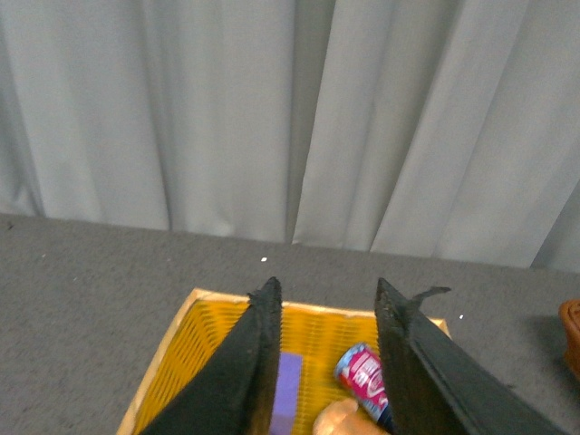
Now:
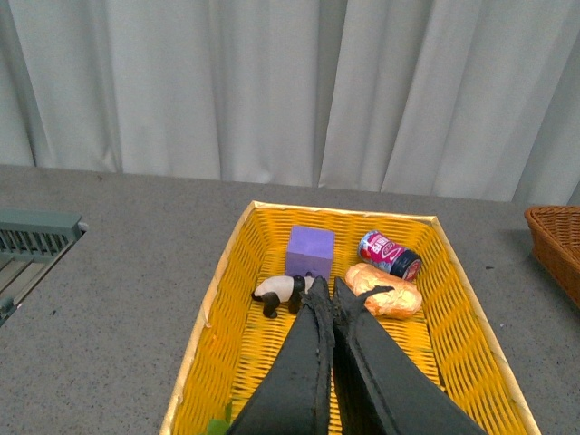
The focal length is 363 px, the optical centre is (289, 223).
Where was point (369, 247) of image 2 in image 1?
[351, 374]
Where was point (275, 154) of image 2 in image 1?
[237, 204]
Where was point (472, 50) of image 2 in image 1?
[501, 86]
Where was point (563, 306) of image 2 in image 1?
out of view
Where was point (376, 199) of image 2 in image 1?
[364, 264]
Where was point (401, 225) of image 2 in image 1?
hidden
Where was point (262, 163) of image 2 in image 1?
[221, 213]
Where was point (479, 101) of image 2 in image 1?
[504, 150]
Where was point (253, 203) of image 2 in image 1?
[195, 292]
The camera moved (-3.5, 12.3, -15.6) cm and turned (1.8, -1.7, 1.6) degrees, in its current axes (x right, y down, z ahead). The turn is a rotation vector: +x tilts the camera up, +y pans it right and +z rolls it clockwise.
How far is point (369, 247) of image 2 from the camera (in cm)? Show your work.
Same point in image 1: (351, 374)
Lens distortion: small
Without the rotation = (351, 374) rotated by (-1.8, 1.7, -1.6) degrees = (368, 386)
Parallax in y = 386 − 247 = 139 px
Pixels from centre = 386 − 223 = 163 px
Depth = (focal length × move down − pixels from centre × move ahead) / parallax = (363 × 12.3 − 163 × (-15.6)) / 139 = (4464.9 − (-2542.8)) / 139 = 7007.7 / 139 = 50.4 cm
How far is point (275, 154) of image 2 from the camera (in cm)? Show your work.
Same point in image 1: (237, 204)
Lens distortion: small
Without the rotation = (237, 204) rotated by (-1.8, 1.7, -1.6) degrees = (248, 217)
Parallax in y = 217 − 154 = 63 px
Pixels from centre = 217 − 223 = -6 px
Depth = (focal length × move down − pixels from centre × move ahead) / parallax = (363 × 12.3 − (-6) × (-15.6)) / 63 = (4464.9 − 93.6) / 63 = 4371.3 / 63 = 69.4 cm
